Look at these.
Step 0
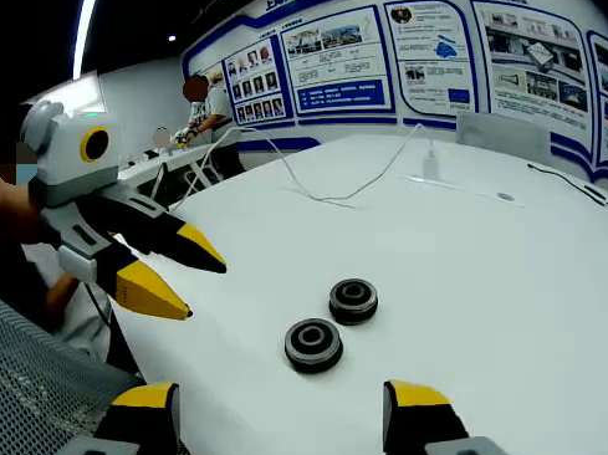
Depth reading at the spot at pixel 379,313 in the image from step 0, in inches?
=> Around 8.6 in.
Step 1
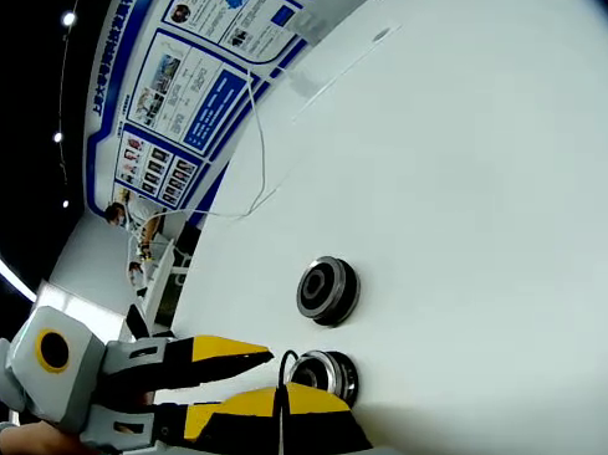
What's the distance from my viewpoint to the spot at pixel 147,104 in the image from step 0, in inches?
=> Around 136.4 in.
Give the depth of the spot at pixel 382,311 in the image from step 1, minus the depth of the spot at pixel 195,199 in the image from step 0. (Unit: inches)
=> -19.5 in.
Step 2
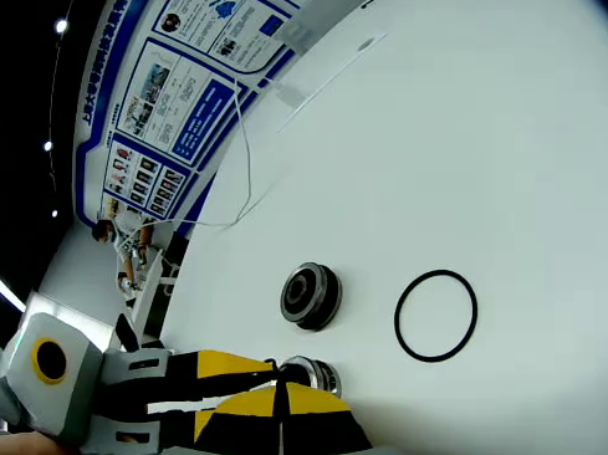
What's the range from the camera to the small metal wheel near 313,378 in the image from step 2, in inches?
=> Around 4.6 in.
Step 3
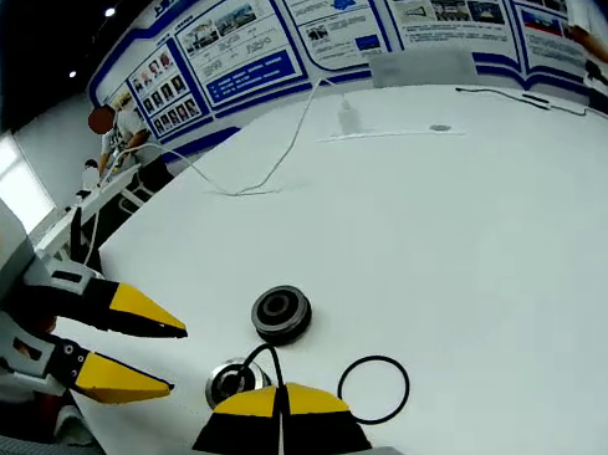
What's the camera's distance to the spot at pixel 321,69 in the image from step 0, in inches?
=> Around 91.3 in.
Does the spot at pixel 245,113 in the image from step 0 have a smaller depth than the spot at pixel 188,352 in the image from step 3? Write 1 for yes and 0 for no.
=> 0
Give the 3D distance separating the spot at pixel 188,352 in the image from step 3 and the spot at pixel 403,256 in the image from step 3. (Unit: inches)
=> Around 7.8 in.
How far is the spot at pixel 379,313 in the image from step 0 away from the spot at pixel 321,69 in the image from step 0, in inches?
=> Around 105.9 in.
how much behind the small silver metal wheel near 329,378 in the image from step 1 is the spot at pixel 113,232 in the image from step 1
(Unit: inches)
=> Around 141.6 in.
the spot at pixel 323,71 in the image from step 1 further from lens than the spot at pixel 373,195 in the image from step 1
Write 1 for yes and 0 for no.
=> 1
